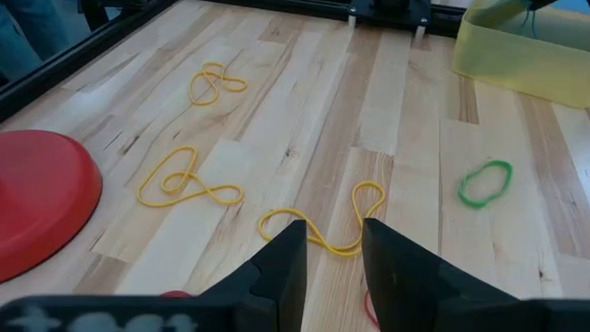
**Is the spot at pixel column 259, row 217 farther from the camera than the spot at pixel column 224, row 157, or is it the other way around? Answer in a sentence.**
My answer is the spot at pixel column 224, row 157.

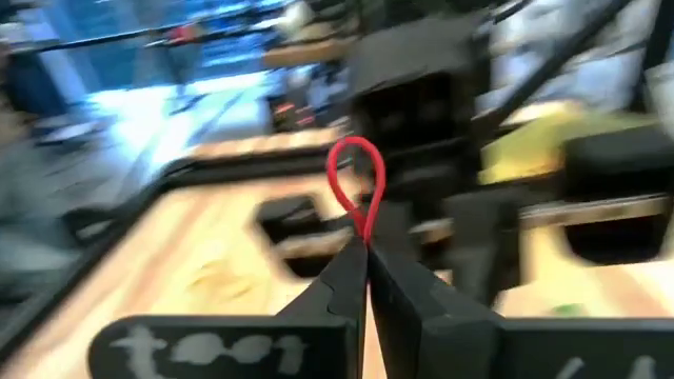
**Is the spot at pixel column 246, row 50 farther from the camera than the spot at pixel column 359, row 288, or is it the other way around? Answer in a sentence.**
My answer is the spot at pixel column 246, row 50.

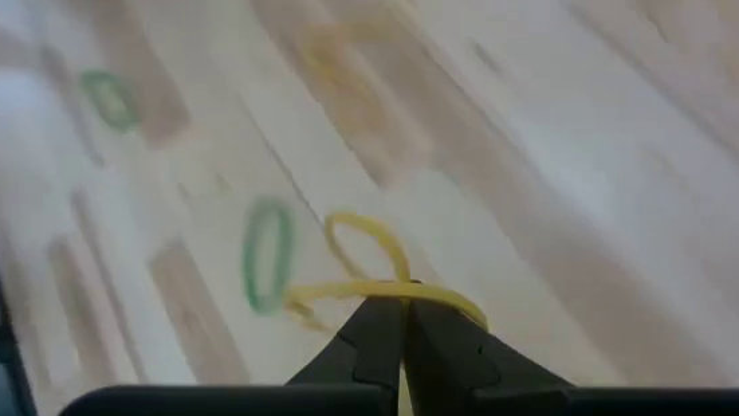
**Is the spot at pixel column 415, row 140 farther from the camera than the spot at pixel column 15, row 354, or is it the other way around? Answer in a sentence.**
My answer is the spot at pixel column 15, row 354.

